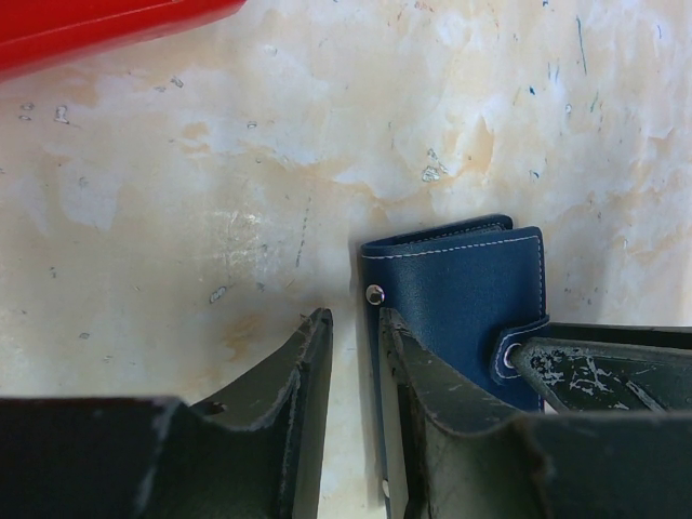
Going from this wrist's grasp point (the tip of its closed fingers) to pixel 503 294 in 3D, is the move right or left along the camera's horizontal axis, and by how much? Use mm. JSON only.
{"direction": "right", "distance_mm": 58}

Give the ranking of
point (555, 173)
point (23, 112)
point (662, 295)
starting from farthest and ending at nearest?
point (662, 295) > point (555, 173) > point (23, 112)

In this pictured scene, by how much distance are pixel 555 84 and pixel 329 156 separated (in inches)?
4.55

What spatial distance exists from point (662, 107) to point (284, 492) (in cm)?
26.8

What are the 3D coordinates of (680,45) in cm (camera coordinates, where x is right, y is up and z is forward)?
(17.9, 11.4, 24.5)

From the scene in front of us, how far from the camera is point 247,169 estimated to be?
0.134 m

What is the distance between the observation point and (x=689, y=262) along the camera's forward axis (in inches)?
11.11

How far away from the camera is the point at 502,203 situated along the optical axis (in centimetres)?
19.0

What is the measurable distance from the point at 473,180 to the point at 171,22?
0.123 metres

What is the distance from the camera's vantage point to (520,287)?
0.179 metres

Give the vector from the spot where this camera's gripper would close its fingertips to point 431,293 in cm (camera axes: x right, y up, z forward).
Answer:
(2.8, 0.8, 1.2)

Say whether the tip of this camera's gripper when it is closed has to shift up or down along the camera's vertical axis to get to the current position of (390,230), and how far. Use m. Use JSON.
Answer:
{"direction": "up", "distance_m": 0.029}

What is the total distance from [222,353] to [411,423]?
64 mm

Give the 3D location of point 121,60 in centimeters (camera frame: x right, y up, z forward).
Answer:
(-5.5, 4.9, 11.5)

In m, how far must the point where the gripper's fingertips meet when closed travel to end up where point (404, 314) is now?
0.020

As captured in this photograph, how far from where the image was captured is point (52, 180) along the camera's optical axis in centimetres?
11.1

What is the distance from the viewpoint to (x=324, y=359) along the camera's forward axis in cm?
14.1

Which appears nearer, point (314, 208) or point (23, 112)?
point (23, 112)

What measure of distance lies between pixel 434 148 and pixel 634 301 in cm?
16.6

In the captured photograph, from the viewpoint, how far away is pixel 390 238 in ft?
0.535

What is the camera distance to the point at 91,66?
4.39 inches

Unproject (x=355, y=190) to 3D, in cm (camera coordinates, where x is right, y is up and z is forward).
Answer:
(0.3, 2.3, 15.4)

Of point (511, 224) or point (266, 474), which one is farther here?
point (511, 224)

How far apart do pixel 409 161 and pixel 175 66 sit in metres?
0.080

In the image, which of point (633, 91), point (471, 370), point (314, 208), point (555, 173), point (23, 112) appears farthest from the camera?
point (633, 91)

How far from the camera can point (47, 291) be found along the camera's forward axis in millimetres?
113

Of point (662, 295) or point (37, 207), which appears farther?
point (662, 295)
